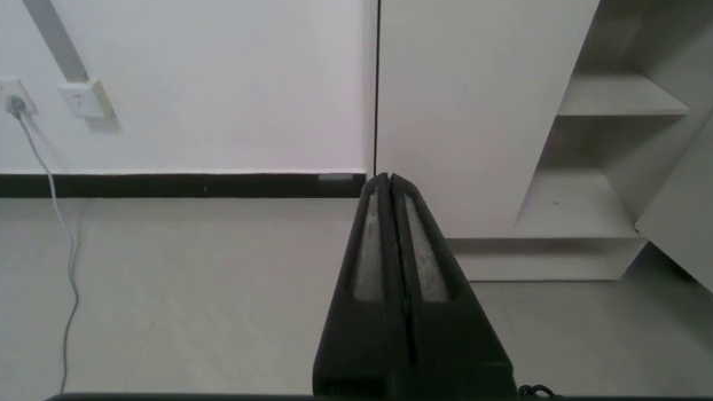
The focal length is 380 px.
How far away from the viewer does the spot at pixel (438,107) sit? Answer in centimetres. 45.8 cm
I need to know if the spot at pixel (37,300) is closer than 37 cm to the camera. no
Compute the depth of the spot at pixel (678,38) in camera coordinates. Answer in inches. 21.1 in
